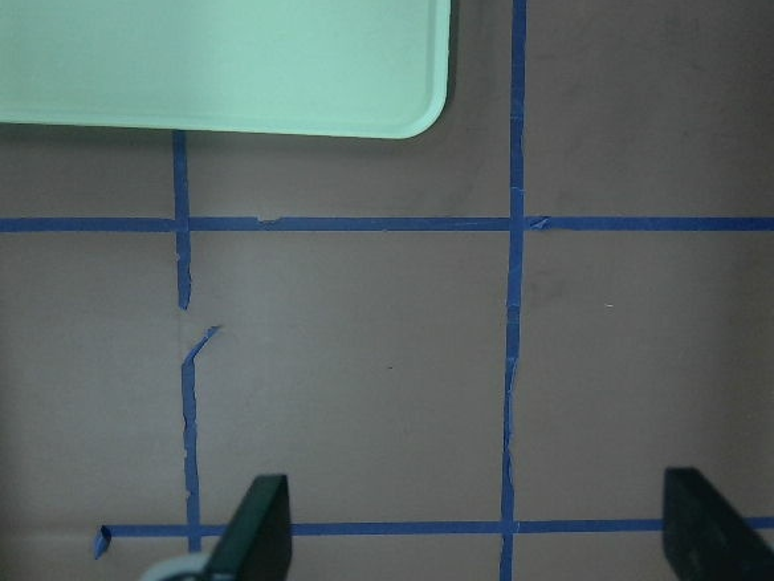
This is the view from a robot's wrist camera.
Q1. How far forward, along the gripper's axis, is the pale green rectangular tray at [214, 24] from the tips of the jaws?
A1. 11.3 inches.

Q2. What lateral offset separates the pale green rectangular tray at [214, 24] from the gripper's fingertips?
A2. 6.4 inches to the left.

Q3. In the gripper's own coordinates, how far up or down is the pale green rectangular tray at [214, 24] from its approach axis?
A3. 7.7 inches up.

